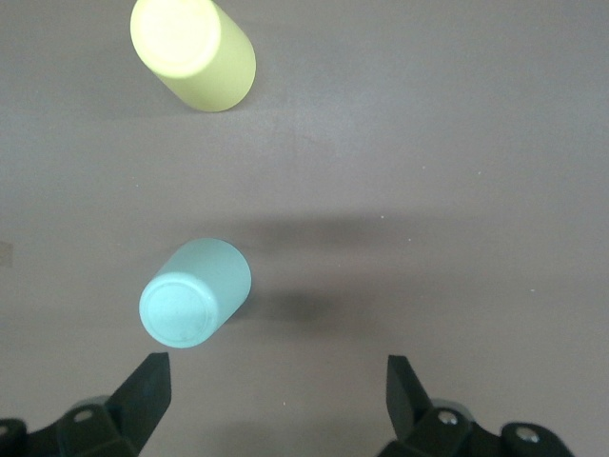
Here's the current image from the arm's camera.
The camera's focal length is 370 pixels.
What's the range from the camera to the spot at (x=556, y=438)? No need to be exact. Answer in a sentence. It's about 97 mm away.
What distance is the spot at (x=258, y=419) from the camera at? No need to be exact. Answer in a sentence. The depth is 359 mm.
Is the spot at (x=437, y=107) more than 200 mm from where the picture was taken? Yes.
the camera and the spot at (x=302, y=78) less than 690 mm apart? Yes.
